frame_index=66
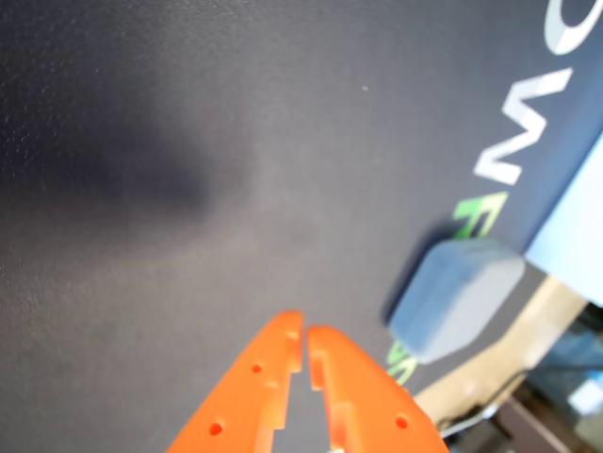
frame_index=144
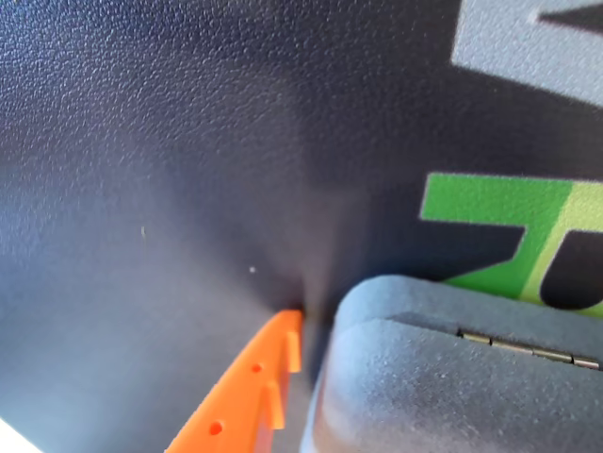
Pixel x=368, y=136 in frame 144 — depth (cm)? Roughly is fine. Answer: 8
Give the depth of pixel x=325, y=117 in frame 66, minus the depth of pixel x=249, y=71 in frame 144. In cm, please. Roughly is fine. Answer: 5
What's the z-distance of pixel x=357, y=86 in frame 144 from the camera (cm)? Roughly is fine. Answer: 8
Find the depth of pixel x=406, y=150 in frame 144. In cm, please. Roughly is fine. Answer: 8
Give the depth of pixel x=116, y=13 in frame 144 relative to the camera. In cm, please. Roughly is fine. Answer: 8
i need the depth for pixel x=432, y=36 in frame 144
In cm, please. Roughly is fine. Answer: 7
